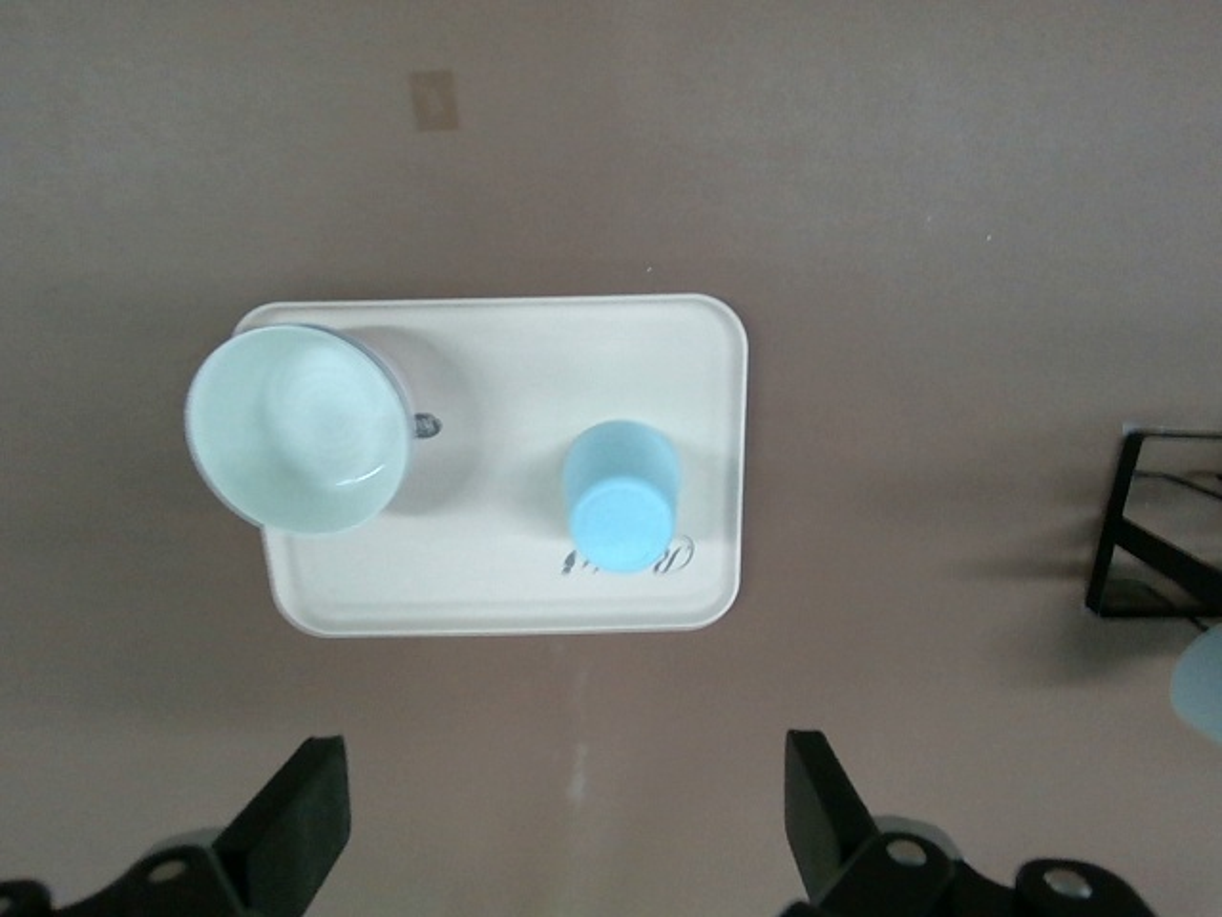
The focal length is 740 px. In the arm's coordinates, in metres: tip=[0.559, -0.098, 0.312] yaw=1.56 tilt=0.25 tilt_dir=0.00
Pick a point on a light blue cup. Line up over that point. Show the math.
Light blue cup: at (621, 467)
Going straight down, the gripper lands at: (597, 399)
Offset right in the picture ≈ 0.013 m
Offset up in the picture ≈ -0.021 m
Picture right, in the arm's axes = (cos(yaw), sin(yaw)) = (cos(1.56), sin(1.56)) = (0.011, 1.000)
Picture up, in the arm's axes = (-sin(yaw), cos(yaw)) = (-1.000, 0.011)
Move = offset right × picture right + offset up × picture up = 0.013 × (0.011, 1.000) + (-0.021) × (-1.000, 0.011) = (0.021, 0.013) m
Target = tip + move = (0.559, -0.098) + (0.021, 0.013) = (0.580, -0.085) m
Distance to move = √(0.021² + 0.013²) = 0.025 m
Already lined up (within 0.02 m)? 0.025 ≥ 0.02, so no
